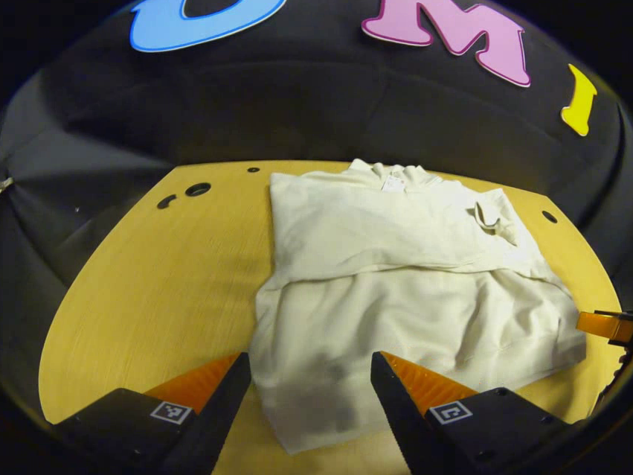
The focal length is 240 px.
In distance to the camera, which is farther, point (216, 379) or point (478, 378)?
point (478, 378)

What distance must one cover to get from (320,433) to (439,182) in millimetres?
501

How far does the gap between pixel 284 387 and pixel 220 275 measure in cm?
15.8

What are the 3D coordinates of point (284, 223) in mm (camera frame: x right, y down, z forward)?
(-42, -21, 314)

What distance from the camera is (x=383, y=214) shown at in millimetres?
341

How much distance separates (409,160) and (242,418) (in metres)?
0.55

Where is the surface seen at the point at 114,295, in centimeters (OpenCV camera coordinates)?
(-26.4, 8.0, 21.9)

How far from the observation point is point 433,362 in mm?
173

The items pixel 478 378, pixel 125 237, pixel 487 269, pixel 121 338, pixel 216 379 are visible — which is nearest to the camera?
pixel 216 379

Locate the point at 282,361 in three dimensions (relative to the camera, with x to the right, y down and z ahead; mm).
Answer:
(-30, 122, 180)

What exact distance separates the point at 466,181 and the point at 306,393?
53.9 centimetres

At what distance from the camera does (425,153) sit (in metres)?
0.43

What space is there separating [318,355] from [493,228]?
13.38 inches

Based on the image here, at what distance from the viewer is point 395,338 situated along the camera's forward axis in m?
0.19

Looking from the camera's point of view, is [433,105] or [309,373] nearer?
[309,373]

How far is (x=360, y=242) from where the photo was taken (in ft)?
0.96

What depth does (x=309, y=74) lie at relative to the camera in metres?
0.29

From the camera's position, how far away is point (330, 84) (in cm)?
31.0

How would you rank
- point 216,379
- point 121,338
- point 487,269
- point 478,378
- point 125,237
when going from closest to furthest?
point 216,379, point 478,378, point 121,338, point 487,269, point 125,237

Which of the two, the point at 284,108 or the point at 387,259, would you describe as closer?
the point at 387,259

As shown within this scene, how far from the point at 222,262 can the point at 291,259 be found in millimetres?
87

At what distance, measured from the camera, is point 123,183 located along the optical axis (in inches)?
16.55

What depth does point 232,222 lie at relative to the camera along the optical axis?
33.1 centimetres
